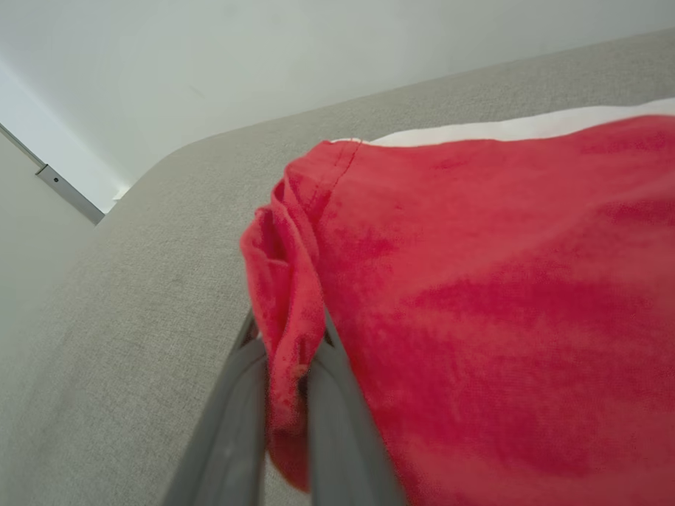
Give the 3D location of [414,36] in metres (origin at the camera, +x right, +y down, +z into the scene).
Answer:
(0.094, -0.270, 0.480)

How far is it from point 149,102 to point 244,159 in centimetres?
47.0

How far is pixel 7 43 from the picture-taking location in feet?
2.425

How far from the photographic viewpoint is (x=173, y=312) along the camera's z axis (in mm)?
259

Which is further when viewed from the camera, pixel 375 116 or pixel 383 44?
pixel 383 44

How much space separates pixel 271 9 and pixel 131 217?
1.142 ft

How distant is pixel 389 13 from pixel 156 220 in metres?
0.382

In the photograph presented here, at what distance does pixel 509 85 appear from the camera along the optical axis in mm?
271

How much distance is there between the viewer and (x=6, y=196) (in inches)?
33.85

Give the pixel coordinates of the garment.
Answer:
(528,284)

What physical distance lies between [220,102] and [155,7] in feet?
0.554

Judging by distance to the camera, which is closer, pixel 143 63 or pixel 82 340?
pixel 82 340

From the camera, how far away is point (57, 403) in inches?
10.45

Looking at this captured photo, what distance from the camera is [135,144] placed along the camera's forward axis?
84.9 cm

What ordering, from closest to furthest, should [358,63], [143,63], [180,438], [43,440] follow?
1. [180,438]
2. [43,440]
3. [358,63]
4. [143,63]

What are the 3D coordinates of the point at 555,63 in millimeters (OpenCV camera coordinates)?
(149, -131, 270)

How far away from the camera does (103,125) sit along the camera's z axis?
840 millimetres

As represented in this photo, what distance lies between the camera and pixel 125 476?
0.184m
